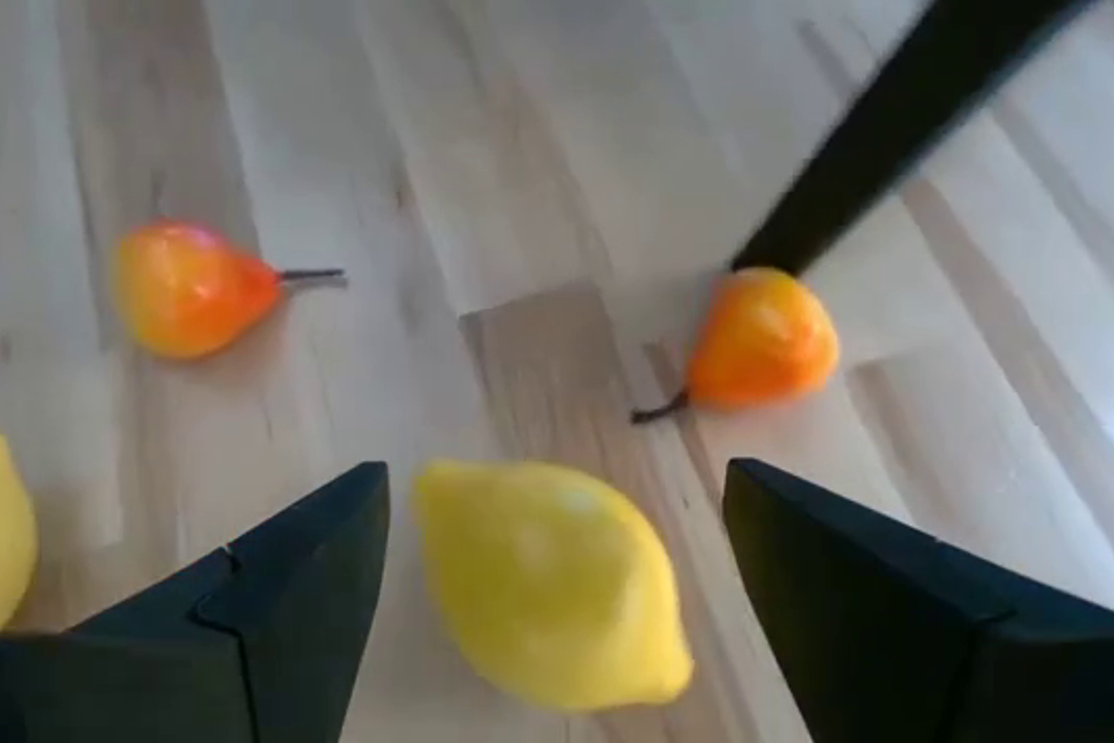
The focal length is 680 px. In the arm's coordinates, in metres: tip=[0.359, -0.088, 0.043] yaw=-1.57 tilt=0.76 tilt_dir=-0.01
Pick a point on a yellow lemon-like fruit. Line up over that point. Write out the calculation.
Yellow lemon-like fruit: at (549, 568)
Spot straight below the gripper: (565, 503)
Error right in the picture ~ -0.003 m
Error up in the picture ~ -0.011 m
Picture right, in the arm's axes = (cos(yaw), sin(yaw)) = (cos(-1.57), sin(-1.57)) = (0.001, -1.000)
Picture up, in the arm's axes = (-sin(yaw), cos(yaw)) = (1.000, 0.001)
Move = error right * picture right + error up * picture up = -0.003 * (0.001, -1.000) + (-0.011) * (1.000, 0.001) = (-0.011, 0.003) m
Target = tip + move = (0.359, -0.088) + (-0.011, 0.003) = (0.348, -0.085) m
Length of the move = sqrt((-0.011)**2 + 0.003**2) = 0.011 m
Lined up to begin with (within 0.02 m)? 0.011 < 0.02, so yes
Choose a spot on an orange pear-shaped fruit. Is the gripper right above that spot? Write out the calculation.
Orange pear-shaped fruit: at (197, 291)
Spot straight below the gripper: (565, 503)
Error right in the picture ~ -0.080 m
Error up in the picture ~ 0.050 m
Picture right, in the arm's axes = (cos(yaw), sin(yaw)) = (cos(-1.57), sin(-1.57)) = (0.001, -1.000)
Picture up, in the arm's axes = (-sin(yaw), cos(yaw)) = (1.000, 0.001)
Move = error right * picture right + error up * picture up = -0.080 * (0.001, -1.000) + 0.050 * (1.000, 0.001) = (0.050, 0.080) m
Target = tip + move = (0.359, -0.088) + (0.050, 0.080) = (0.409, -0.008) m
Length of the move = sqrt(0.050**2 + 0.080**2) = 0.094 m
Lined up (within 0.02 m)? 0.094 >= 0.02, so no
